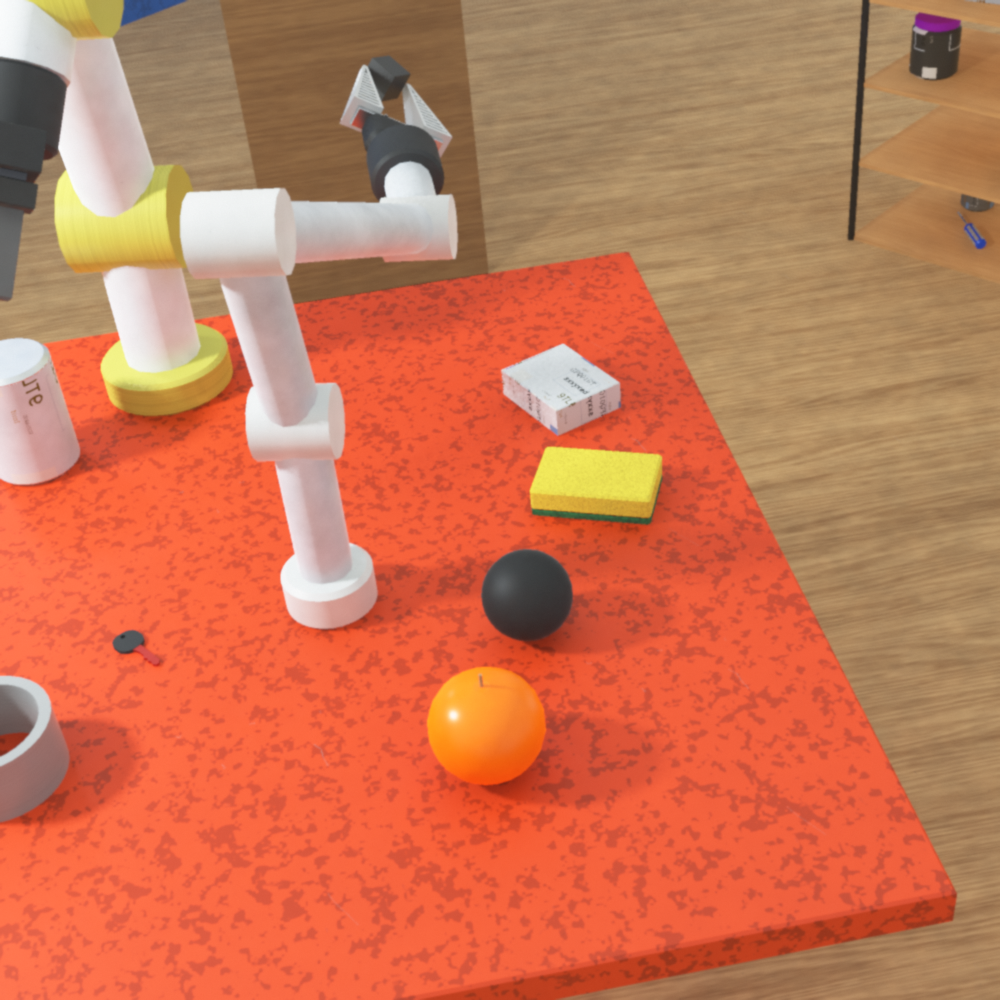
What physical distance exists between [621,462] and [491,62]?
8.722ft

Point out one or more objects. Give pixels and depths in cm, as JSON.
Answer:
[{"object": "key", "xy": [132, 645], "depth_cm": 111.5}, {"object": "ball", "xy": [527, 595], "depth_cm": 104.3}]

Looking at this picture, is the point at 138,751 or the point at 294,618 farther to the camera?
the point at 294,618

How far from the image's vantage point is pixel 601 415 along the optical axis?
4.288 feet

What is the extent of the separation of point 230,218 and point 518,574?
1.065 feet

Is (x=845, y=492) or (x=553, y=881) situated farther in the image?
(x=845, y=492)

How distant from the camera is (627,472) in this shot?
1.196 metres

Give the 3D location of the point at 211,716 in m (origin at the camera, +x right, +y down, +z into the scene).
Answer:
(-0.205, 0.153, 1.052)

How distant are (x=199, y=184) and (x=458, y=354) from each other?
199.6 cm

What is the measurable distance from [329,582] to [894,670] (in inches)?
39.86

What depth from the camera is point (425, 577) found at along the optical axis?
1154mm

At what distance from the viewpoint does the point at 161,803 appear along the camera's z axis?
99.1cm

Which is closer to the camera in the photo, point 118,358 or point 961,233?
point 118,358

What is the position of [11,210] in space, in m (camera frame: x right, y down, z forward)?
(-0.321, -0.190, 0.976)

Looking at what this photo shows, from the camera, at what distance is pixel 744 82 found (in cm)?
341.6

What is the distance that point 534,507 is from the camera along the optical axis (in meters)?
1.198

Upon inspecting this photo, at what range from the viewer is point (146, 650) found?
3.641ft

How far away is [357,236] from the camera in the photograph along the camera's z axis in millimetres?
1046
